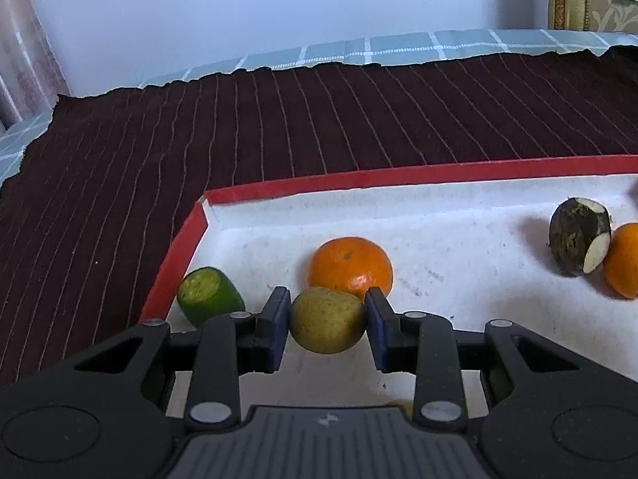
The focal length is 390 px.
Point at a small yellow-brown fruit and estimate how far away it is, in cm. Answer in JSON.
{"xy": [327, 319], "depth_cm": 12.9}
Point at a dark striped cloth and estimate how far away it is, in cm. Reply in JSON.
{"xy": [226, 147], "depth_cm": 35.2}
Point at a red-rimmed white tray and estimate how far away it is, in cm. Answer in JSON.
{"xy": [436, 173], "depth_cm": 23.0}
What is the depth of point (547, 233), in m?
0.215
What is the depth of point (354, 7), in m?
0.715
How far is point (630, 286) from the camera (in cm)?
15.8
